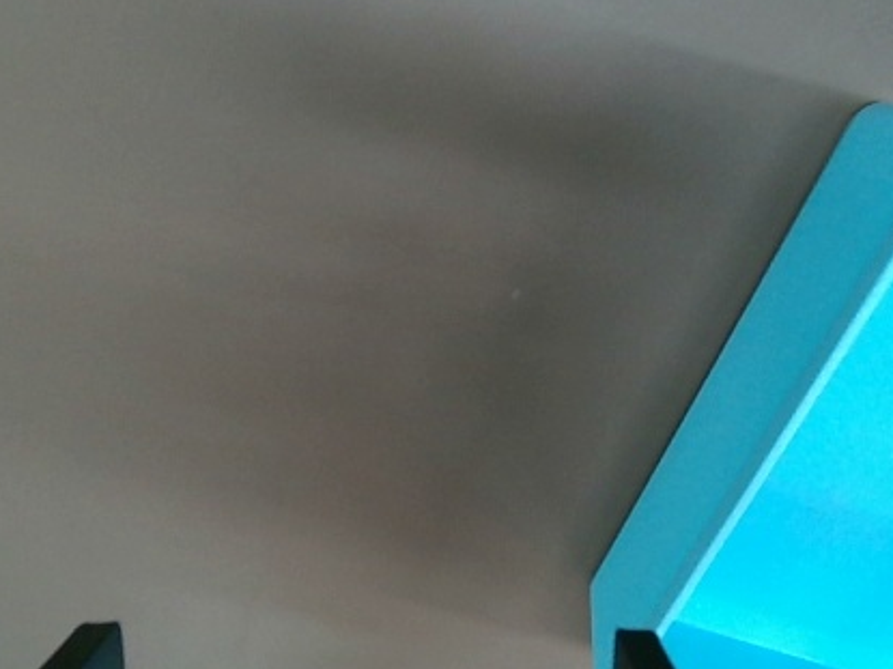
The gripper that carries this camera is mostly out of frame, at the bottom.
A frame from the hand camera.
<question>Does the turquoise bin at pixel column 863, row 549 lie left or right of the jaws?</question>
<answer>Right.</answer>
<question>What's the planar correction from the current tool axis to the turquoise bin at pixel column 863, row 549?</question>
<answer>25.5 cm right, 8.7 cm down.</answer>
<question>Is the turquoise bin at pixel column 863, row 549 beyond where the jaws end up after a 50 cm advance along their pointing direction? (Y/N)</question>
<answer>N.</answer>
